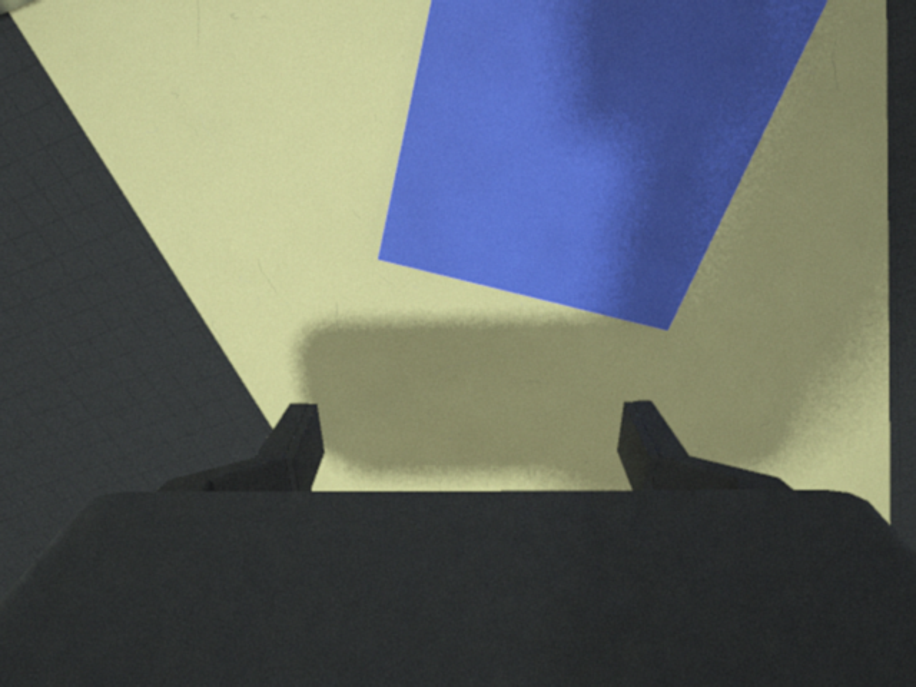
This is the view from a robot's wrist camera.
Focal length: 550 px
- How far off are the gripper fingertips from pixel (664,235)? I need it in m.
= 0.084
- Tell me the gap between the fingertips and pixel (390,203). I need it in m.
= 0.070
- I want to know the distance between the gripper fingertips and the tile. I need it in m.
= 0.087
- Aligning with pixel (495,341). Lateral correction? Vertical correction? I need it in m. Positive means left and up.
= (-0.009, +0.008)
